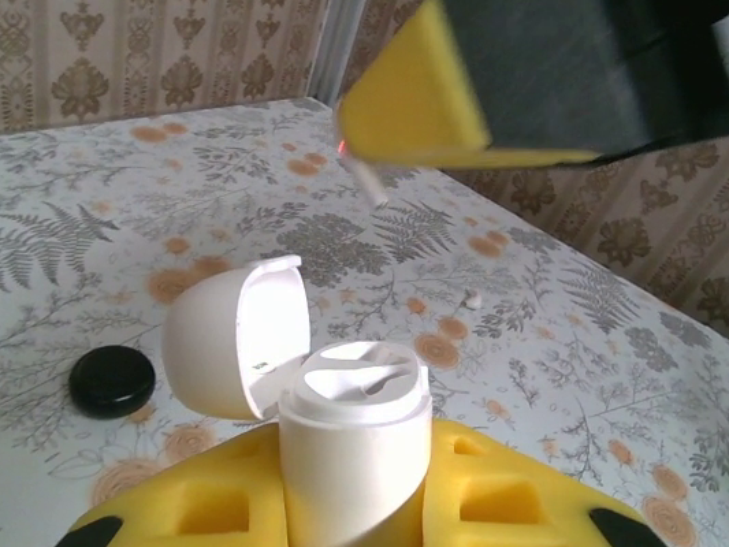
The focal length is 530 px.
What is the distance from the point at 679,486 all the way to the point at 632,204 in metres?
0.40

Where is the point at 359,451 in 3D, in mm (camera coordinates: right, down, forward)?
(-1, 21, 64)

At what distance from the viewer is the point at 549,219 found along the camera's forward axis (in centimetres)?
78.2

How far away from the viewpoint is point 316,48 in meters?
0.87

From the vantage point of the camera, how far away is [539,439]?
0.41m

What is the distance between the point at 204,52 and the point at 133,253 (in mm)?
387

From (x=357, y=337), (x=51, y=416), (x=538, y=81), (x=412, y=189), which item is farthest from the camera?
(x=412, y=189)

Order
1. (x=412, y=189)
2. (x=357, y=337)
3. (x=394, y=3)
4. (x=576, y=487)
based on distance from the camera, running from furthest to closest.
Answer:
(x=394, y=3)
(x=412, y=189)
(x=357, y=337)
(x=576, y=487)

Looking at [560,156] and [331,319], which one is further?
[331,319]

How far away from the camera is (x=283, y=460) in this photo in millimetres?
69

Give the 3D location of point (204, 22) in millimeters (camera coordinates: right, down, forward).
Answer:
(-207, -325, 669)

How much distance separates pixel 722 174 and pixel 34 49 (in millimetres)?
784

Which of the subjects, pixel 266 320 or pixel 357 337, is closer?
pixel 266 320

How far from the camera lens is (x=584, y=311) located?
0.59 metres

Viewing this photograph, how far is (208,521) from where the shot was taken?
0.226 ft

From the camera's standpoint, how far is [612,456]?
423 millimetres

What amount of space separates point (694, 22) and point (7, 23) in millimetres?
591

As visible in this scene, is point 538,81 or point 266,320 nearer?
point 266,320

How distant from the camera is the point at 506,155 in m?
0.12

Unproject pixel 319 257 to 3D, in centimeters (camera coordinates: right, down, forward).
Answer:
(-4.4, -1.5, 51.2)

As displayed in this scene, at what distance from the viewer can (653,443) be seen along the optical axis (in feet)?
1.48

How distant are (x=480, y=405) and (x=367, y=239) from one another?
0.22 meters
